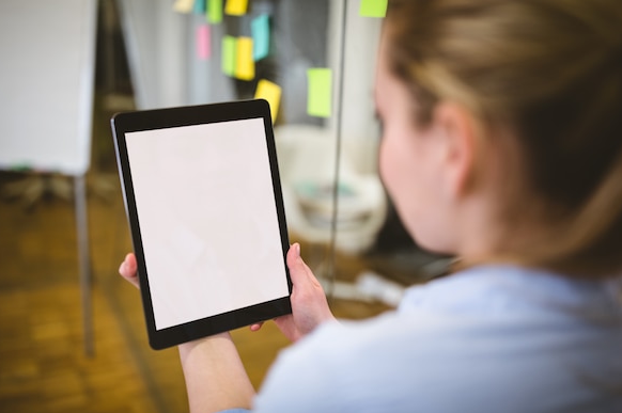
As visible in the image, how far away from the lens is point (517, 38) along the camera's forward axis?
44 centimetres

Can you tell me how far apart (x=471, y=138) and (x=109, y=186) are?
2651 millimetres

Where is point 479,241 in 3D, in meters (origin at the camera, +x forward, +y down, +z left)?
(0.51, 0.03, -0.14)

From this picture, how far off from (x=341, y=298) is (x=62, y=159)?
127 centimetres

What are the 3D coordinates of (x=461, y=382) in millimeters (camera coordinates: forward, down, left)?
(457, 134, -114)

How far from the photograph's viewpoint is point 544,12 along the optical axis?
0.44m

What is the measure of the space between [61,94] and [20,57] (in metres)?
0.17

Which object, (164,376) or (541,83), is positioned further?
(164,376)

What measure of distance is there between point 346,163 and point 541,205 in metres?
2.21

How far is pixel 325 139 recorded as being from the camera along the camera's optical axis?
208 cm

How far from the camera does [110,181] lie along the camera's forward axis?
9.37 feet

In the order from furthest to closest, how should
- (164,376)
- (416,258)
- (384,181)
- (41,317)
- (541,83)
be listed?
(416,258) > (41,317) > (164,376) > (384,181) > (541,83)

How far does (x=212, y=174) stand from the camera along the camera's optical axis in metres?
0.78

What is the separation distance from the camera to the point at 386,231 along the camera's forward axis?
2931 millimetres

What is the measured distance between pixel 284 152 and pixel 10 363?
1191 mm

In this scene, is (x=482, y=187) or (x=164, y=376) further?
(x=164, y=376)

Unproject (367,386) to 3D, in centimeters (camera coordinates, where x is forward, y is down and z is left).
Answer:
(46, 14, -4)

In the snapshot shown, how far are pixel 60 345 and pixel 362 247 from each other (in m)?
1.39

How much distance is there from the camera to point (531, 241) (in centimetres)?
49

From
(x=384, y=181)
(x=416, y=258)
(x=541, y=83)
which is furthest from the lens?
(x=416, y=258)

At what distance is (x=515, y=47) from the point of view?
437 mm

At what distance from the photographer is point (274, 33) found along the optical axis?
1.50 metres

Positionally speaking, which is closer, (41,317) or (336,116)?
(336,116)
